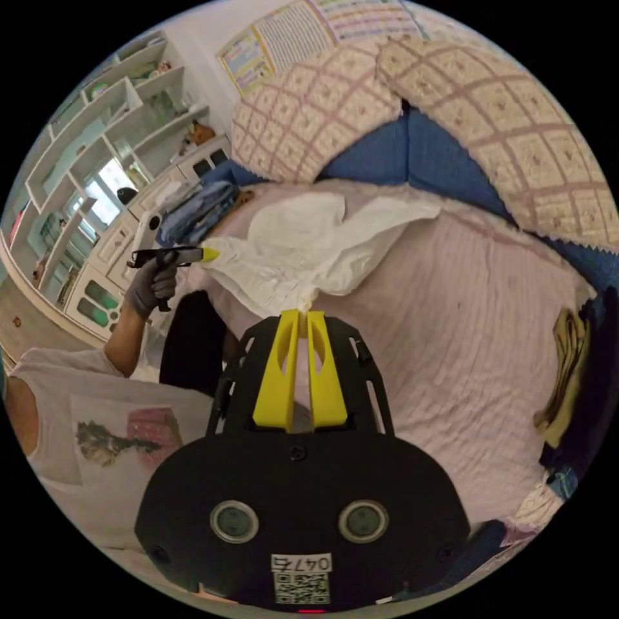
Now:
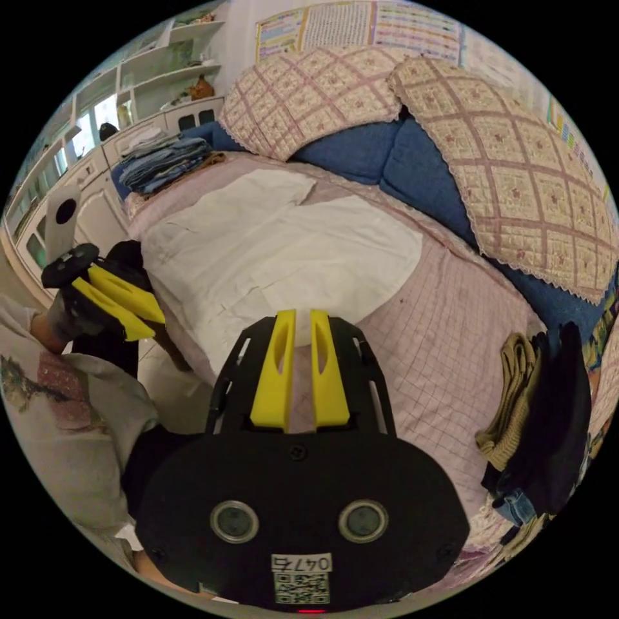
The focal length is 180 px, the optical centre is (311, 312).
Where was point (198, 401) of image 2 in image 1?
hidden
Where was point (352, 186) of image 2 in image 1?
[384, 191]
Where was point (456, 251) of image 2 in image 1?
[498, 236]
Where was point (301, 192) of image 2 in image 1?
[340, 210]
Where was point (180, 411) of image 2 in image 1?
hidden
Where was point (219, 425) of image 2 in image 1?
on the gripper
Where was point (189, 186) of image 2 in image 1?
[233, 229]
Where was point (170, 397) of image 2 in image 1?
hidden
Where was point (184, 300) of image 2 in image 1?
hidden
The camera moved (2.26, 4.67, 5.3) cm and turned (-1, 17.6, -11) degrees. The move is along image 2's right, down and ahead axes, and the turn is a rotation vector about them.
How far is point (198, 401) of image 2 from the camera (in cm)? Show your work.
Same point in image 1: hidden, so can't triangulate
Depth ≈ 75.4 cm
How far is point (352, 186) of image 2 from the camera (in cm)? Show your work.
Same point in image 1: (384, 191)
Lens distortion: too large to triangulate
Depth ≈ 53.5 cm
